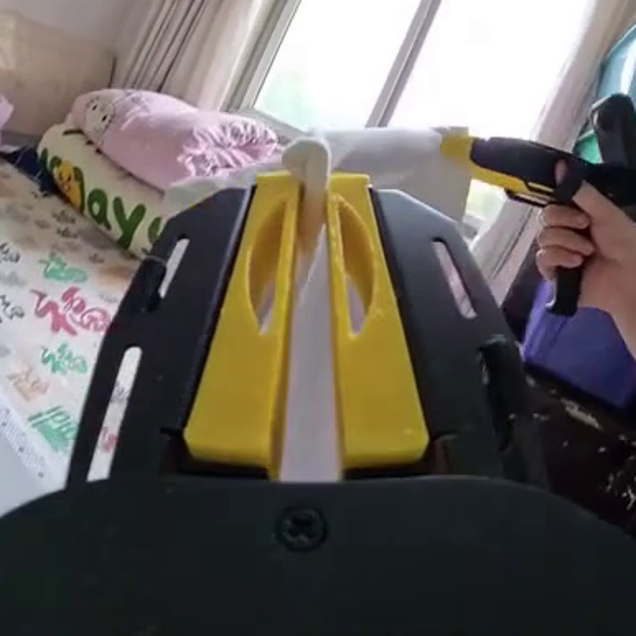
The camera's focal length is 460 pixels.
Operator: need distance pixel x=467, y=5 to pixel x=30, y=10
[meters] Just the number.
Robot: 2.09
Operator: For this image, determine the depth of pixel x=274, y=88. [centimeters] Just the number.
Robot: 207
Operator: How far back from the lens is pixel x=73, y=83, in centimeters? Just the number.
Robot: 200
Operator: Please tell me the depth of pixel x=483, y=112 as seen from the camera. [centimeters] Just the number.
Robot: 167
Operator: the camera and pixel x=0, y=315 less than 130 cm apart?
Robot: yes
